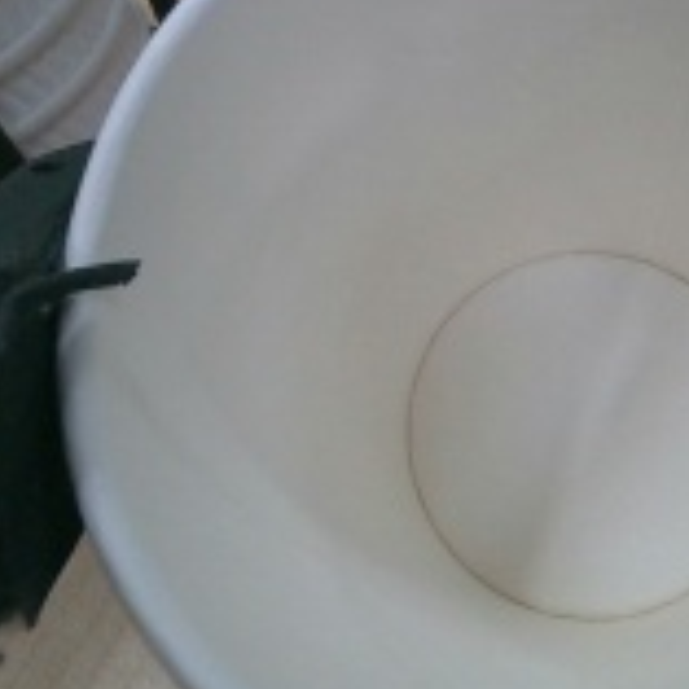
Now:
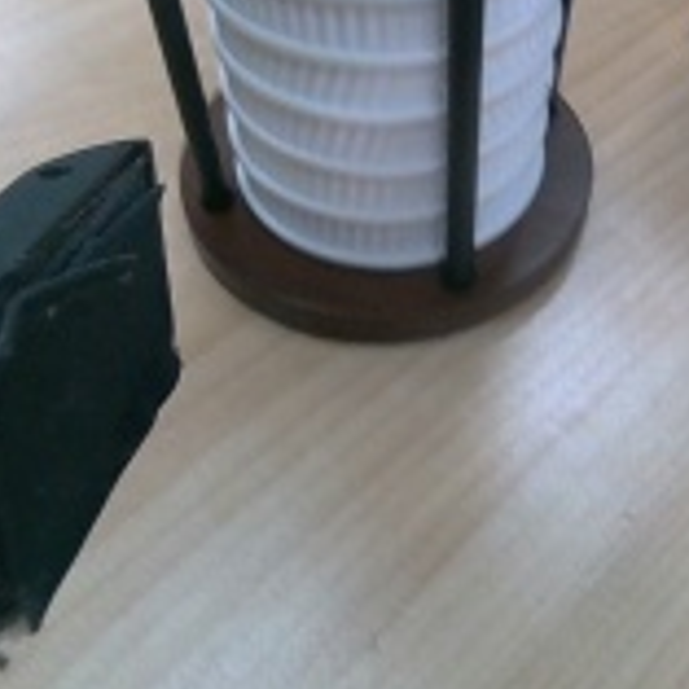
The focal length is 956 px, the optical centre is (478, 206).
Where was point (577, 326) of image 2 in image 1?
hidden
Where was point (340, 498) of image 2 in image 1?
hidden
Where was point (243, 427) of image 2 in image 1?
out of view
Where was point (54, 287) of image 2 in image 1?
on the gripper
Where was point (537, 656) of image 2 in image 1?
out of view
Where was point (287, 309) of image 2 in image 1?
out of view
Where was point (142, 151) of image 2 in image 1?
on the gripper
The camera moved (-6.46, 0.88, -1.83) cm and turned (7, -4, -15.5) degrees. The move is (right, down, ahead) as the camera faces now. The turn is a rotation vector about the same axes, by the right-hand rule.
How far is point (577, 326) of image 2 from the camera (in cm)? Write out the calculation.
In image 1: hidden, so can't triangulate
Estimated depth ≈ 23.0 cm
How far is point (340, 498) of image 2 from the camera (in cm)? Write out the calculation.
In image 1: hidden, so can't triangulate
Estimated depth ≈ 19.7 cm
